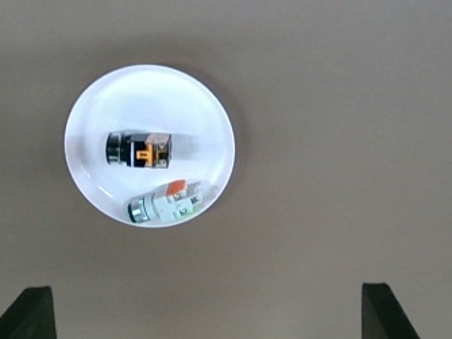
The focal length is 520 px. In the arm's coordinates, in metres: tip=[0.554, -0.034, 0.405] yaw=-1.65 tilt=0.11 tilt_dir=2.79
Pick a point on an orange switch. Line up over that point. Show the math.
Orange switch: pixel (142, 147)
Going straight down, the gripper lands at: (239, 75)
Offset right in the image ~ -0.101 m
Offset up in the image ~ -0.069 m
Image right, in the arm's axes = (cos(yaw), sin(yaw)) = (cos(-1.65), sin(-1.65)) = (-0.079, -0.997)
Image up, in the arm's axes = (-sin(yaw), cos(yaw)) = (0.997, -0.079)
Move = offset right * image right + offset up * image up = -0.101 * (-0.079, -0.997) + (-0.069) * (0.997, -0.079) = (-0.061, 0.106) m
Target = tip + move = (0.554, -0.034) + (-0.061, 0.106) = (0.493, 0.072) m
Distance to move = sqrt((-0.061)**2 + 0.106**2) = 0.122 m
Lined up before moving (within 0.02 m)? 0.122 >= 0.02, so no
